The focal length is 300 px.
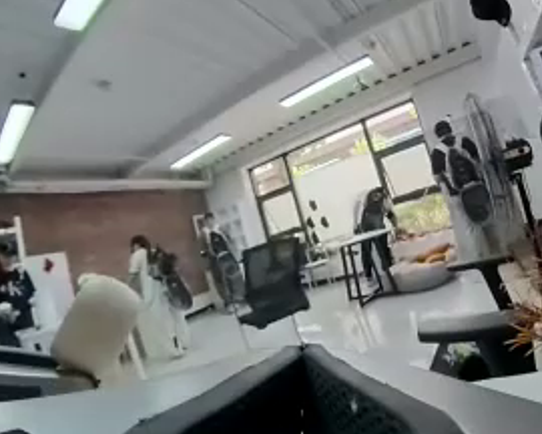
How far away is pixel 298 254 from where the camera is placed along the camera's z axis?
238.3cm

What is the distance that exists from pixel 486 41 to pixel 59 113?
532.5cm

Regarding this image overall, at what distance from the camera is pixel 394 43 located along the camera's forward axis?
3204 millimetres

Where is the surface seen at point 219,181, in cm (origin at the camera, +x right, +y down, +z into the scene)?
(-85.7, -58.1, 502.8)

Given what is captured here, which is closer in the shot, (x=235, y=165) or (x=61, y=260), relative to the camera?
(x=61, y=260)

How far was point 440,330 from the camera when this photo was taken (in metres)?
0.551

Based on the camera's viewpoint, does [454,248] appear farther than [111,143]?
No

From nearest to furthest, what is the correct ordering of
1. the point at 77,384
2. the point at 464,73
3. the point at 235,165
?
the point at 77,384 < the point at 464,73 < the point at 235,165

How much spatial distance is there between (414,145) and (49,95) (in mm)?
4483

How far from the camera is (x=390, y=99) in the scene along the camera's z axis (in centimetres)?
409.7

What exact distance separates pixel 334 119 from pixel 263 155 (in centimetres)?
124.7

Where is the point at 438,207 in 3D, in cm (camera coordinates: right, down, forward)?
(242.1, -11.4, 400.5)

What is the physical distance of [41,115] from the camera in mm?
2690

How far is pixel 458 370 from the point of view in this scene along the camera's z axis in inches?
29.56

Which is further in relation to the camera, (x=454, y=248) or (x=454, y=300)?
(x=454, y=248)

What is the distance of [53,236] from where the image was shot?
4.045 m

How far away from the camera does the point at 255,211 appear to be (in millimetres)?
4840

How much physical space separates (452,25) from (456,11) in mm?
293

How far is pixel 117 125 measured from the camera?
365.7cm

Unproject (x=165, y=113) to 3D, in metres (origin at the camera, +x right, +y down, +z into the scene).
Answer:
(-1.385, -1.326, 3.747)

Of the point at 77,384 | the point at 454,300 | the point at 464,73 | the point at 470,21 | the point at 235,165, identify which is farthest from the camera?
the point at 235,165

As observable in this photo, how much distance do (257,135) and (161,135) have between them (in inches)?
58.29

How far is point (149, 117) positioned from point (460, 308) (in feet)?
13.331
